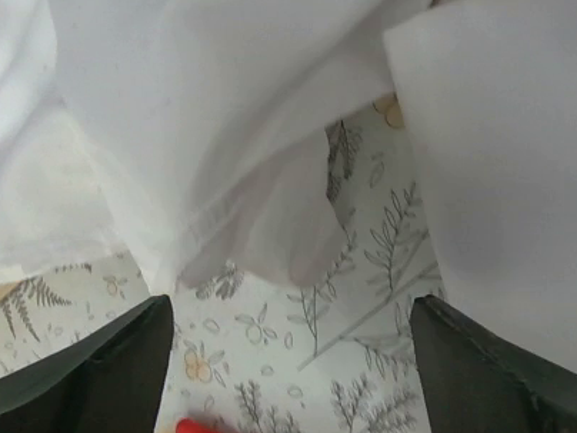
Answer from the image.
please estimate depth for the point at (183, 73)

15.3 centimetres

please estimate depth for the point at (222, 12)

15.0 centimetres

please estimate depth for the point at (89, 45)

17.8 centimetres

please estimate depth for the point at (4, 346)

35.5 centimetres

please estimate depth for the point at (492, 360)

9.6 centimetres

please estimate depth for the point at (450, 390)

11.6 centimetres

